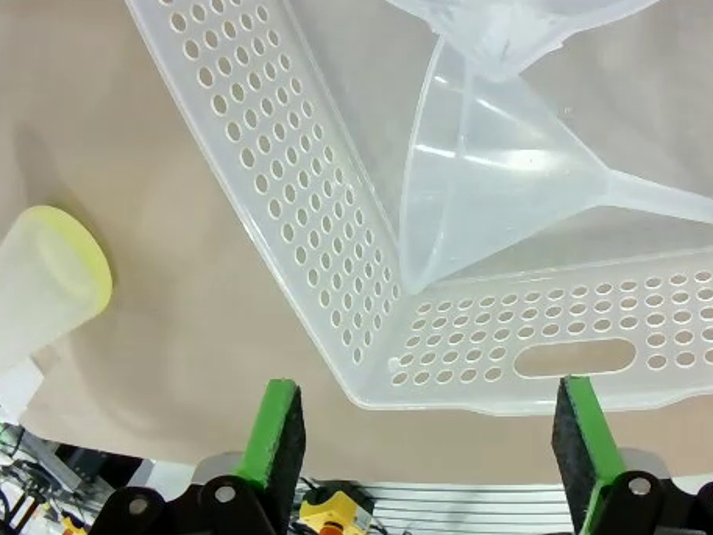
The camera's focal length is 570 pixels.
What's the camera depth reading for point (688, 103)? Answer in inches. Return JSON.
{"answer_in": 7.8}
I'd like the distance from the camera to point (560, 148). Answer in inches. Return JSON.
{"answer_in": 9.3}
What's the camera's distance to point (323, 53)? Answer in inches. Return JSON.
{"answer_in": 9.9}
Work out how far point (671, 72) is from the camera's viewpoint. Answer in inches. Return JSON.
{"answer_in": 7.7}
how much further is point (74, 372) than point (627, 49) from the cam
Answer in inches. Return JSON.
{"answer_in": 15.3}
